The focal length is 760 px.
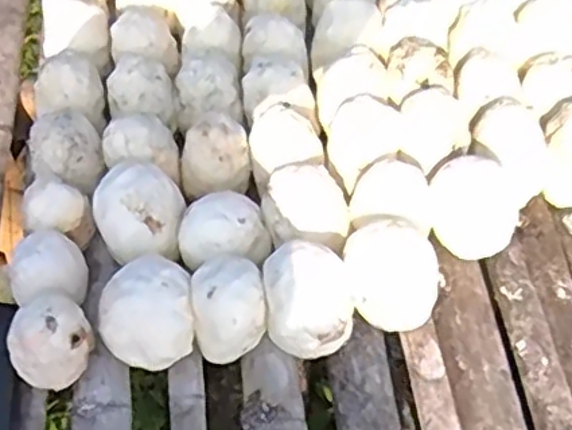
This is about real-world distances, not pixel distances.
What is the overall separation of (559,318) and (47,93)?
1.789 ft

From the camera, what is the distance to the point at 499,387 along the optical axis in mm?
664

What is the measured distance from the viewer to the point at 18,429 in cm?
61.5

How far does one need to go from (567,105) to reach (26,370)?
0.567m

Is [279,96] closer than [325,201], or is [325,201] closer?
[325,201]

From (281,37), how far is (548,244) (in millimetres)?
343

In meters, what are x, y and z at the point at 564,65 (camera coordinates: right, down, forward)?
(0.282, -0.152, 0.801)

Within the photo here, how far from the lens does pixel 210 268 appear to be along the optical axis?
63.7 cm

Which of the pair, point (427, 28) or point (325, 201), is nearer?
point (325, 201)

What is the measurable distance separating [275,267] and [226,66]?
24.6 centimetres

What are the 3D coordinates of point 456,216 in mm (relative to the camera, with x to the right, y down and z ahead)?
(157, 1, 715)

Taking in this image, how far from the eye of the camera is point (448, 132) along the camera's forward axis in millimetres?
755

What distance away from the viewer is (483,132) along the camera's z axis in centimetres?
77.4

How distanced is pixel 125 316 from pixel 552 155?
1.482 feet

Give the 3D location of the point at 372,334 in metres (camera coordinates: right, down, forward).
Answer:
(0.077, 0.108, 0.690)

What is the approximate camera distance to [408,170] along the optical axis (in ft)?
2.317

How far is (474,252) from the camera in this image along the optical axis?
2.384 ft

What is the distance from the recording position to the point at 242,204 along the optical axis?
0.684 meters

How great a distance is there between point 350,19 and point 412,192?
21.6 centimetres

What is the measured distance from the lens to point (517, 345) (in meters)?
0.714
